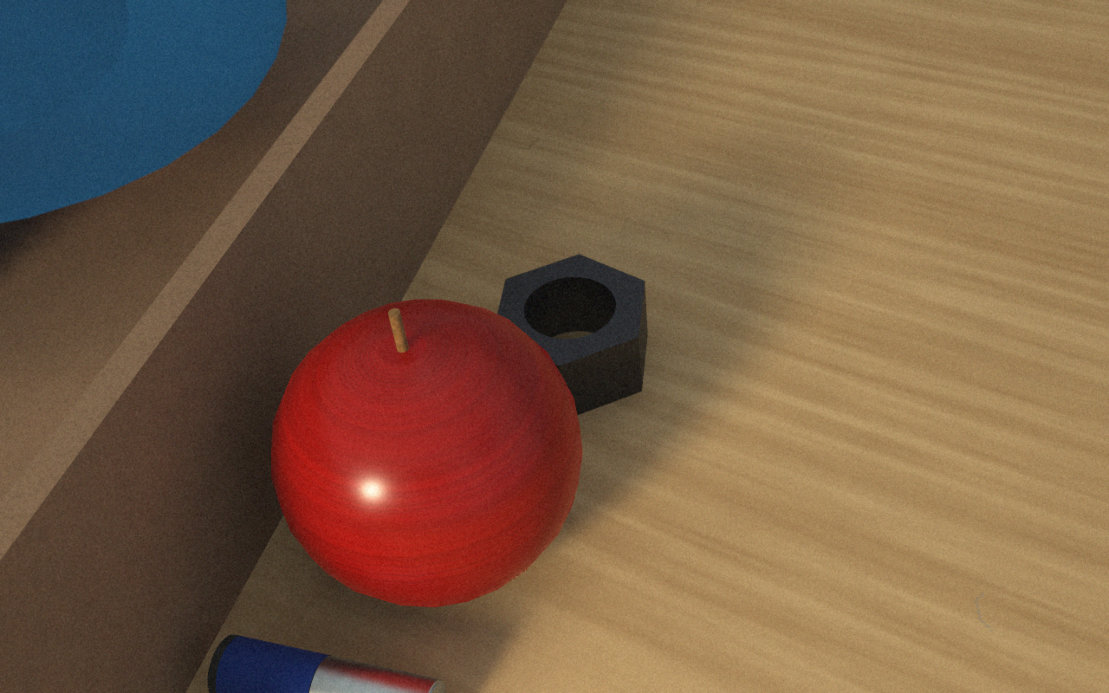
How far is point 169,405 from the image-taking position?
0.824 ft

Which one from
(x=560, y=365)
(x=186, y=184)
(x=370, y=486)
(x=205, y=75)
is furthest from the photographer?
(x=186, y=184)

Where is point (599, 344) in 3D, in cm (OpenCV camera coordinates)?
(1.2, -0.1, 31.2)

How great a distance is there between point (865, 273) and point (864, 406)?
2.11 inches

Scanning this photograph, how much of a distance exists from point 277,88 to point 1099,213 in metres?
0.287

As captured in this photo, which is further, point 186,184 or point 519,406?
point 186,184

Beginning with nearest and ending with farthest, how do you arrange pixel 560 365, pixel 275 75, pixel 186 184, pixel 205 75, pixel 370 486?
pixel 370 486
pixel 560 365
pixel 205 75
pixel 186 184
pixel 275 75

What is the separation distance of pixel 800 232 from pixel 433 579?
0.175 m

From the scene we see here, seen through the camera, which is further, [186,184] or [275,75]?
[275,75]

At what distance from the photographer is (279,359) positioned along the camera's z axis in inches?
11.58

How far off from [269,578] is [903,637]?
0.486ft

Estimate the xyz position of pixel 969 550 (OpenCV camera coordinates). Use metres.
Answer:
(0.096, 0.047, 0.280)

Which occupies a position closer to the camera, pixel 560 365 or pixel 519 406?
pixel 519 406

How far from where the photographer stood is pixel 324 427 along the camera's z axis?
24.6cm

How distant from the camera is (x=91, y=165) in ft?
1.148

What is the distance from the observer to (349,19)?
1.597 ft

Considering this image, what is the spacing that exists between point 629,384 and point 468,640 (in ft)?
0.275

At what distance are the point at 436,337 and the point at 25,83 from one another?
207 millimetres

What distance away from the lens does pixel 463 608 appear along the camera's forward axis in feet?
0.923

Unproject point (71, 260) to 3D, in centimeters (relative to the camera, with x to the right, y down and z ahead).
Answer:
(-15.5, -2.8, 38.8)

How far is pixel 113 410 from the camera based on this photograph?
0.763 ft

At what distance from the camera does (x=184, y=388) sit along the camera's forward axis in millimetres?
256

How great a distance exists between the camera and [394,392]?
0.245 metres
